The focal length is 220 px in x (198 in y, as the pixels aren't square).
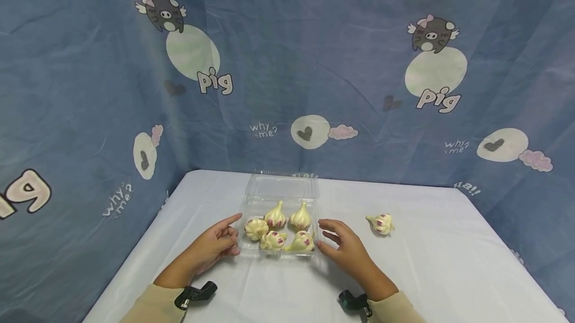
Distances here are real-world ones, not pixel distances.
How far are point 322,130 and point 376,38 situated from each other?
0.287m

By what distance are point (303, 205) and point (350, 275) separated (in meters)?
0.219

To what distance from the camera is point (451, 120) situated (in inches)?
24.67

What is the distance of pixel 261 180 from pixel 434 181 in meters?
0.623

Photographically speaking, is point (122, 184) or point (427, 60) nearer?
point (122, 184)

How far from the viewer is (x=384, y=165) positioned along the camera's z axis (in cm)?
75.0

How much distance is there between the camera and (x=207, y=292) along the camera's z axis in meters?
0.434

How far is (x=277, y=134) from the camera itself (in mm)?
692

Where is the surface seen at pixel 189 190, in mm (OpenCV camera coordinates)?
(-340, 107, 703)

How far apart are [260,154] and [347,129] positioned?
11.70 inches

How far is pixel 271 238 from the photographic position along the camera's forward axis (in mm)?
521

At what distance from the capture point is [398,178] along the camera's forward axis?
776mm

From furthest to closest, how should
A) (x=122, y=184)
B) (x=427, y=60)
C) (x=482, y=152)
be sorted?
(x=482, y=152), (x=427, y=60), (x=122, y=184)

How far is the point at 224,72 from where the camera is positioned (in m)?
0.574

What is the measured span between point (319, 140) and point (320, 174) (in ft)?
0.512

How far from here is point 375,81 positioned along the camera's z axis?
22.59 inches

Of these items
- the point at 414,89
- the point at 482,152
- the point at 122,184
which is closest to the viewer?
the point at 122,184

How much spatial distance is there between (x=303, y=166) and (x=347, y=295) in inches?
17.06

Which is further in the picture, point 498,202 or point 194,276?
point 498,202

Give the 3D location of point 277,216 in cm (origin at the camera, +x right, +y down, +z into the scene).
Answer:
(-4.6, 16.5, 58.3)

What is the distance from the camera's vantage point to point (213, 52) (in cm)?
54.0

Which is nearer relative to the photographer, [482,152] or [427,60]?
[427,60]

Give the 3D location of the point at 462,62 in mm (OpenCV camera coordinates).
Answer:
(390, -258, 508)
